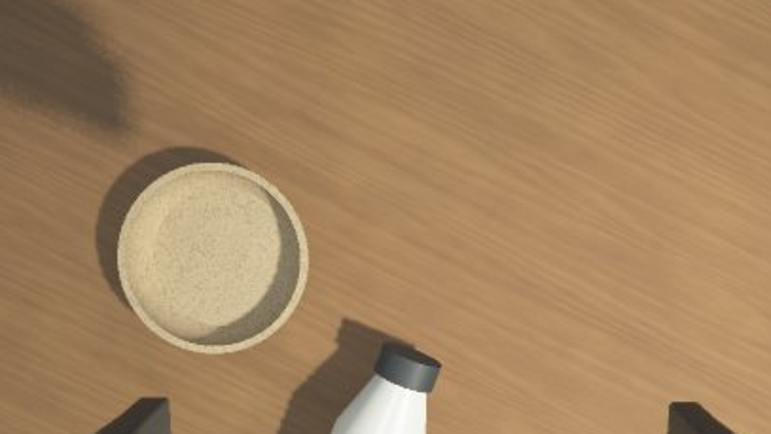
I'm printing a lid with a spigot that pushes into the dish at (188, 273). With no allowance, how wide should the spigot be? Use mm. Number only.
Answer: 84
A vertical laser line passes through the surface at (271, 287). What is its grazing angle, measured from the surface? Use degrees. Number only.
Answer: 89
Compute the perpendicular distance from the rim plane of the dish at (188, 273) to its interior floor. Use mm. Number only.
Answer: 16
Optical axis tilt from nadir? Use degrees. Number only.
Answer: 3
